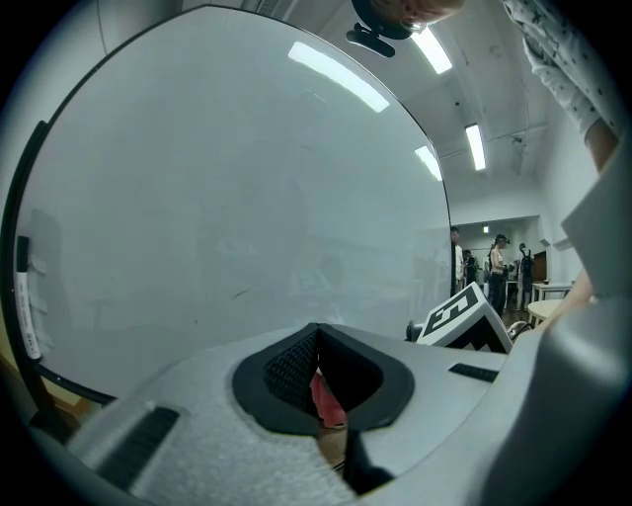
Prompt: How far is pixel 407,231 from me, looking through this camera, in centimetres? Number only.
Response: 31.2

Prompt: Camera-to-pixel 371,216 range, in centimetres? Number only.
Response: 24.2

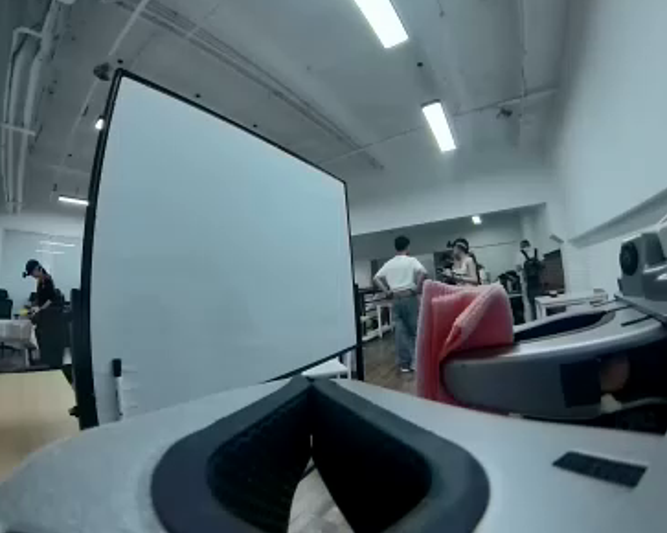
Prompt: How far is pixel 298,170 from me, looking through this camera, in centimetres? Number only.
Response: 116.1

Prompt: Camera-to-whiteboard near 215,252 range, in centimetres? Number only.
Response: 76.6

